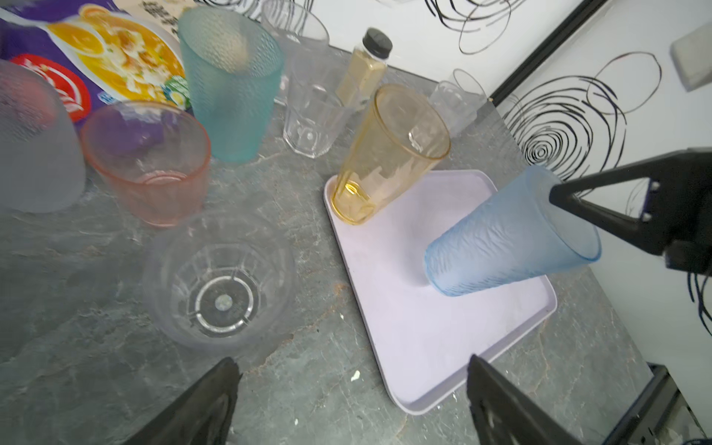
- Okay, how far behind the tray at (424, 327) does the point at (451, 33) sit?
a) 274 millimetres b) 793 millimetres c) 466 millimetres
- a
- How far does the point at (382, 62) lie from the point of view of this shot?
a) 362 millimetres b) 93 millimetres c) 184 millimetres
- a
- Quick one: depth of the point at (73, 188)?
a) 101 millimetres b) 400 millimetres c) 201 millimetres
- c
